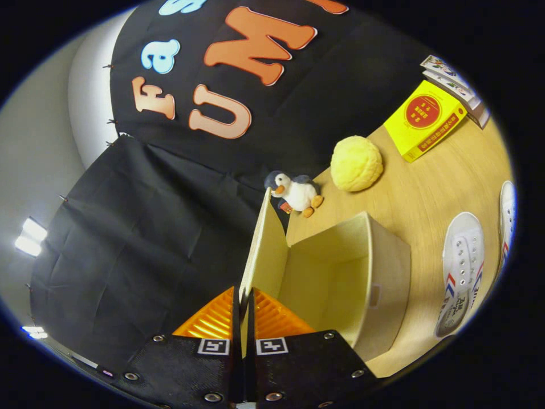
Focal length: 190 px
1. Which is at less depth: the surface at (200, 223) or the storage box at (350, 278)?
storage box at (350, 278)
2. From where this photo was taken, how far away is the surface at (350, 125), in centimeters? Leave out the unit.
62.2
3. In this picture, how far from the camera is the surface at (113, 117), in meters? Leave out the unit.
0.770
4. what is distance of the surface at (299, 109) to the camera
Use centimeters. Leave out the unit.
62.7
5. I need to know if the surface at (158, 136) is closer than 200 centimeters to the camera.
Yep
